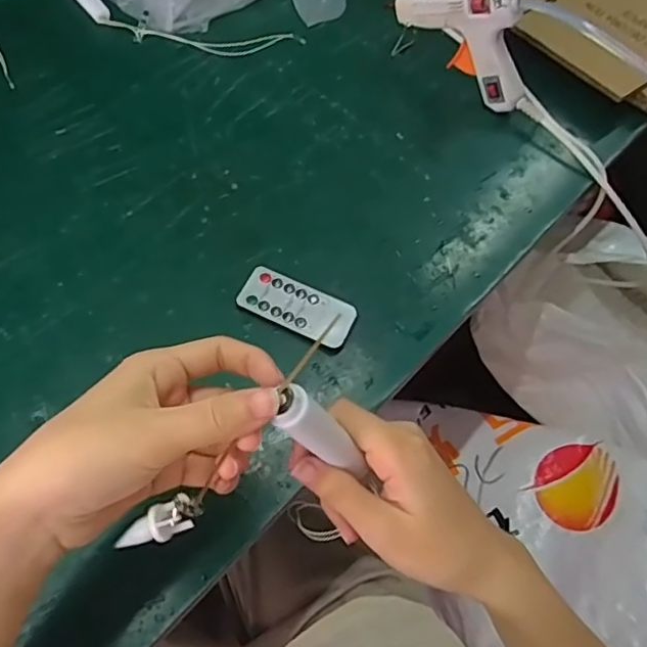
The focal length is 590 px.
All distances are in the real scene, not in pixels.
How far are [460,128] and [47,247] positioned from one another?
0.387 meters

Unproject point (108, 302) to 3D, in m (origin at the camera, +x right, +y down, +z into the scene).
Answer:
(-0.161, -0.016, 0.428)

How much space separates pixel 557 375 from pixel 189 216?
49.2cm

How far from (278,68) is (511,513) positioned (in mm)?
523

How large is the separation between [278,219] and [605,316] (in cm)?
48.4

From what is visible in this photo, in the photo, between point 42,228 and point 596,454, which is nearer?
point 42,228

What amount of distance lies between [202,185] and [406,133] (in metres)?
0.194

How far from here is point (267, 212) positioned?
18.75 inches

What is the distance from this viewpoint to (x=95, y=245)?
0.454m

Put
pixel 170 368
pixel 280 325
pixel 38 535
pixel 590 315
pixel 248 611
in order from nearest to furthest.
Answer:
pixel 38 535
pixel 170 368
pixel 280 325
pixel 248 611
pixel 590 315

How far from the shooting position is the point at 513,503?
672 millimetres

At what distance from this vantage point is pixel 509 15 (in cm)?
48.8

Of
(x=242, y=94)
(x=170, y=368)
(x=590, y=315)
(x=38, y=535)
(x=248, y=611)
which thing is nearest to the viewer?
(x=38, y=535)

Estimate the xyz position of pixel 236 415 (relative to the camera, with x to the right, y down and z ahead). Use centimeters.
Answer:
(-3.6, 3.7, 24.3)

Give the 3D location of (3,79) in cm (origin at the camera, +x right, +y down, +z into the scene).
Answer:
(-30.8, -23.5, 52.8)

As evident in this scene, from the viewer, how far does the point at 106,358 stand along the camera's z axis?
40.7 centimetres

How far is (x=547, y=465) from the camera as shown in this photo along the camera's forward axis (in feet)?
2.215

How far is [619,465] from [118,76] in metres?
0.622

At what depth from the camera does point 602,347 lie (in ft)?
2.186

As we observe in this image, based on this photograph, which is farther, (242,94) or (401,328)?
(242,94)

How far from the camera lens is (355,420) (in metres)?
0.301

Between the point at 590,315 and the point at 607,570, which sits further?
the point at 590,315

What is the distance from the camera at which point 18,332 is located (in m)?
0.412
